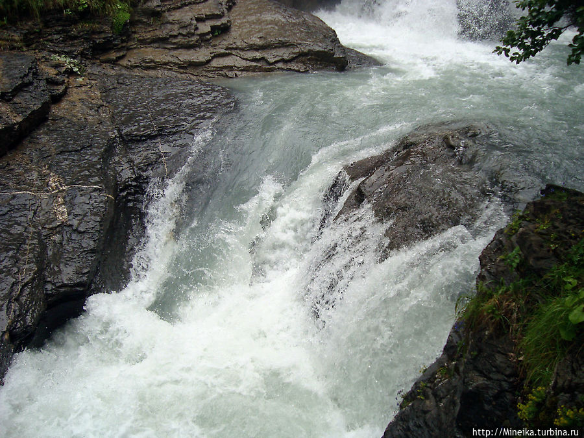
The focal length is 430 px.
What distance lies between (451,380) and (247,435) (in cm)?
207

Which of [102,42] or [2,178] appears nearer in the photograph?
[2,178]

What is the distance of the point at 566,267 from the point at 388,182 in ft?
8.49

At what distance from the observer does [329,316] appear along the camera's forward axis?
16.2ft

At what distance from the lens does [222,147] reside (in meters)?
7.22

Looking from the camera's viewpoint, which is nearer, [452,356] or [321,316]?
[452,356]

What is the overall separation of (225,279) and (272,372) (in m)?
1.66

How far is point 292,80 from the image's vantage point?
9422mm

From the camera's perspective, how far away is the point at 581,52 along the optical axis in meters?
3.34

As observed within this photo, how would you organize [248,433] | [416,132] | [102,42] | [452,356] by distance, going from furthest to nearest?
[102,42]
[416,132]
[248,433]
[452,356]

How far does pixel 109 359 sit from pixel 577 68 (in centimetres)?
1026

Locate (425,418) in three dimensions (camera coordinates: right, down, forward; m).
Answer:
(1.06, 1.58, 3.38)

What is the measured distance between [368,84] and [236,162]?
3.88 m

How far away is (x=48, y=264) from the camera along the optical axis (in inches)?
205

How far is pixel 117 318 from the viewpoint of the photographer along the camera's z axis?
5.35m

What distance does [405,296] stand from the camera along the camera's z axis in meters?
4.25

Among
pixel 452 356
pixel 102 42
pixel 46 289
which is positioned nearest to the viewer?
pixel 452 356

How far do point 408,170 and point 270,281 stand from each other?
236cm

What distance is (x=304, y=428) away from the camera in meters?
4.18

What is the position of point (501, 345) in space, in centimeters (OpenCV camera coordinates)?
(152, 92, 309)

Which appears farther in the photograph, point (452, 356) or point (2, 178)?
point (2, 178)

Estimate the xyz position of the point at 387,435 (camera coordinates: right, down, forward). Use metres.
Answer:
(0.81, 1.86, 3.65)

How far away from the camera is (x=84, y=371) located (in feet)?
15.7
